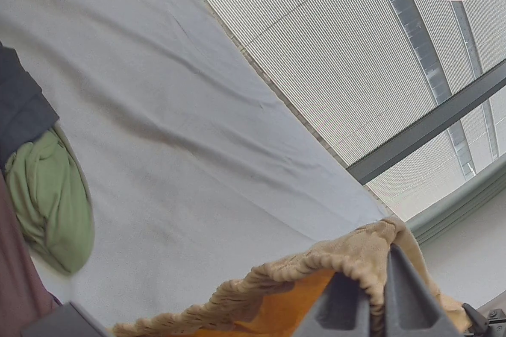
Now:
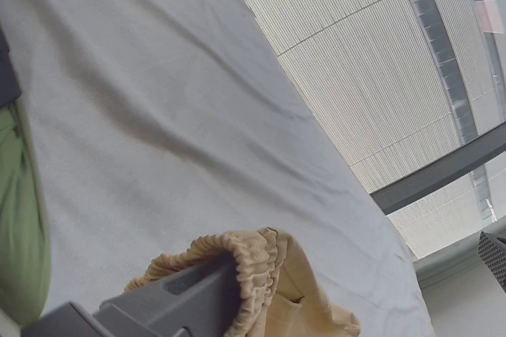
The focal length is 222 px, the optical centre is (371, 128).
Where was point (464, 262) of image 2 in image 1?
[448, 218]
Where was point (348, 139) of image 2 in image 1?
[317, 119]
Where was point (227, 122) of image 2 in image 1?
[204, 116]
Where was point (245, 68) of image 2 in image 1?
[212, 69]
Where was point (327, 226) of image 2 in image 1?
[300, 193]
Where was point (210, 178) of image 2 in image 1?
[197, 160]
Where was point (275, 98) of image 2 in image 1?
[242, 91]
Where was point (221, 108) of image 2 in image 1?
[197, 106]
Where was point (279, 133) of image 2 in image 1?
[249, 120]
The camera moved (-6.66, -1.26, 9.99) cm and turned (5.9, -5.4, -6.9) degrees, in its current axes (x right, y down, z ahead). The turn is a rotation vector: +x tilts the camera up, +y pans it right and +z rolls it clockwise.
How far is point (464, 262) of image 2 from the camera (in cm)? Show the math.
Same point in image 1: (448, 218)
Lens distortion: too large to triangulate
Estimated depth ≈ 159.1 cm
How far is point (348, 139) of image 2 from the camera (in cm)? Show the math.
Same point in image 1: (317, 119)
Lens distortion: small
Without the rotation = (317, 119) rotated by (-5.9, 5.4, 6.9) degrees = (339, 137)
Disparity in x = 339 - 348 = -9 px, too small to triangulate
Estimated depth ≈ 120.6 cm
